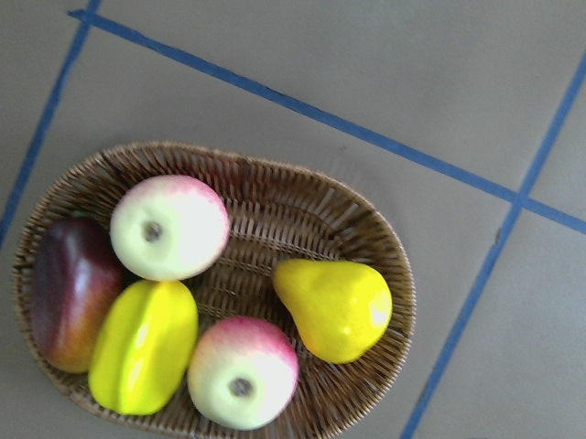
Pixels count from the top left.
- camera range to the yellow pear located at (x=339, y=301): 27.7 cm
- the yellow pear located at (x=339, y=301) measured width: 6.9 cm
